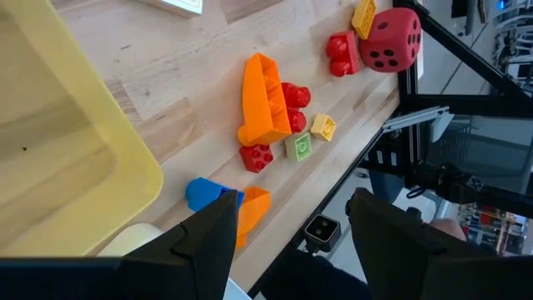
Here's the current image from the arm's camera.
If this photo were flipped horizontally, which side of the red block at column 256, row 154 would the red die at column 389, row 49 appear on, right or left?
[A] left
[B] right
[A]
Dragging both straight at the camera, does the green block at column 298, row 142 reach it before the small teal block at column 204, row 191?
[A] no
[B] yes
[A]
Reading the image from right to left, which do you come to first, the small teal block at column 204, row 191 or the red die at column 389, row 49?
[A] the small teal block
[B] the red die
[B]
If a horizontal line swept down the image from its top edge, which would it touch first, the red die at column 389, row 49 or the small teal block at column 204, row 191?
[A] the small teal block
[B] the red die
[B]
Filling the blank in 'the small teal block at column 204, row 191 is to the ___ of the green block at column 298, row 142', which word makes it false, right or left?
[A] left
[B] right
[B]
